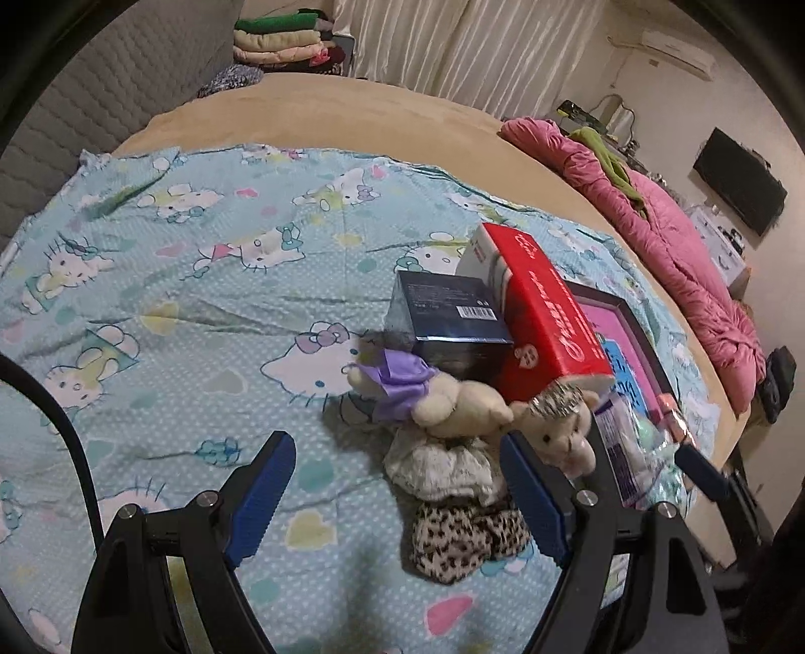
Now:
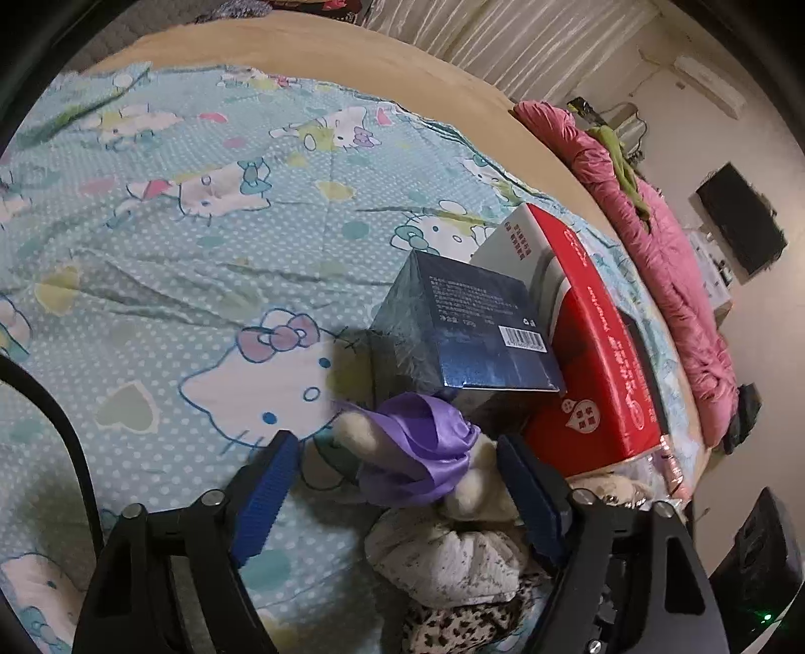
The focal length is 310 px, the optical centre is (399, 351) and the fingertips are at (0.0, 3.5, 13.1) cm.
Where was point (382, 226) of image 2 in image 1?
[386, 260]
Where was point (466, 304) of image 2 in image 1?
[432, 296]
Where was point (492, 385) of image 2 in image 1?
[448, 341]
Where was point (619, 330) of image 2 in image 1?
[562, 298]
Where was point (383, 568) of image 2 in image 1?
[396, 476]
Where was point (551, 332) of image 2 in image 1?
[502, 307]
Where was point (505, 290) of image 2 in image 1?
[468, 286]
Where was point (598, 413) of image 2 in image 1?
[536, 351]
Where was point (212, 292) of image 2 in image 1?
[275, 314]
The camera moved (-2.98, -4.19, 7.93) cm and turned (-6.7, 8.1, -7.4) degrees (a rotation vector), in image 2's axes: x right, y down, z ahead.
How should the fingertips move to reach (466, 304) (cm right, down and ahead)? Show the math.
Match in image 1: (432, 296)
Lens distortion: small
With the camera's turn undone = (432, 296) rotated by (6.7, -8.1, 7.4) degrees = (398, 260)
Shift in x = 398 - 466 = -68 px
Pixels from centre = 398 - 399 = -1 px
Depth = (focal length * move right - pixels from centre * move ahead) / shift = (310 * (-2.98) - (-1) * 7.93) / (-68) = (-923.8 - (-7.93)) / (-68) = -915.87 / (-68) = 13.5 cm
Right of the camera = (x - centre x) * depth / focal length = (466 - 399) * 13.5 / 310 = 2.9 cm
Down from the camera = (y - centre y) * depth / focal length = (304 - 351) * 13.5 / 310 = -2.0 cm
Offset = (right, down, depth) - fingertips = (2.9, -2.0, 13.5) - (0.0, 3.5, 13.1) = (2.9, -5.5, 0.4) cm
Between the fingers? no
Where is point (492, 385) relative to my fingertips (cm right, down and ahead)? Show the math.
Match in image 1: (448, 341)
Lens distortion: small
With the camera's turn undone = (448, 341) rotated by (6.7, -8.1, 7.4) degrees = (407, 308)
Shift in x = 407 - 492 = -85 px
Pixels from centre = 407 - 399 = 8 px
Depth = (focal length * move right - pixels from centre * move ahead) / shift = (310 * (-2.98) - 8 * 7.93) / (-85) = (-923.8 - 63.44) / (-85) = -987.24 / (-85) = 11.6 cm
Right of the camera = (x - centre x) * depth / focal length = (492 - 399) * 11.6 / 310 = 3.5 cm
Down from the camera = (y - centre y) * depth / focal length = (385 - 351) * 11.6 / 310 = 1.3 cm
Offset = (right, down, depth) - fingertips = (3.5, 1.3, 11.6) - (0.0, 3.5, 13.1) = (3.5, -2.2, -1.5) cm
Between the fingers? no
